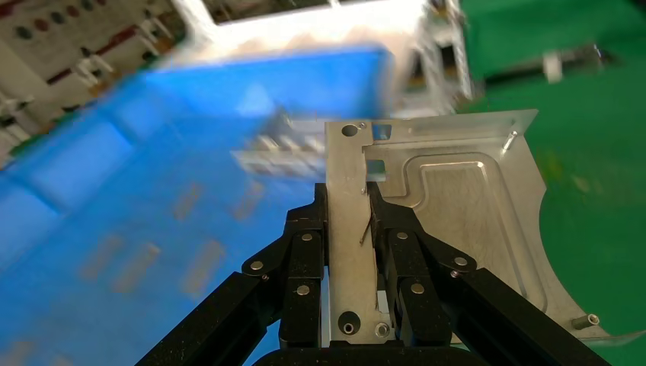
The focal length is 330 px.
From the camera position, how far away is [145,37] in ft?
10.832

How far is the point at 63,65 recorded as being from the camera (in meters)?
2.777

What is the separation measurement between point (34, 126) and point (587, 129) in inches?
136.77

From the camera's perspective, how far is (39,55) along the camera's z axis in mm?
2661

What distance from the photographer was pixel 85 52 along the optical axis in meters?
2.898

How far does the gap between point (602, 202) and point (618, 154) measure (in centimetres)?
9.8

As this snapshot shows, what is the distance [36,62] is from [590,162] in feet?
11.816

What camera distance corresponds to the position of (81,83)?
2861 millimetres

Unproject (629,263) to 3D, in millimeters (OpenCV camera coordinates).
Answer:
(351, 87, 377)

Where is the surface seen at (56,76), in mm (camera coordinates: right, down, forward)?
(-2227, -922, 2737)

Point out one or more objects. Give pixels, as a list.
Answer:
- blue bin (151, 198)

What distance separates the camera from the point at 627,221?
41.0 cm

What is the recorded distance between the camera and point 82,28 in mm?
2886

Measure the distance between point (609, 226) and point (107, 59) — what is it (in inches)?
146.13

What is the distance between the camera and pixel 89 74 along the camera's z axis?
2908mm

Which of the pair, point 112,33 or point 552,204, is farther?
point 112,33

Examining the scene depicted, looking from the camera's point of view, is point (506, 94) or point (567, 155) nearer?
point (567, 155)
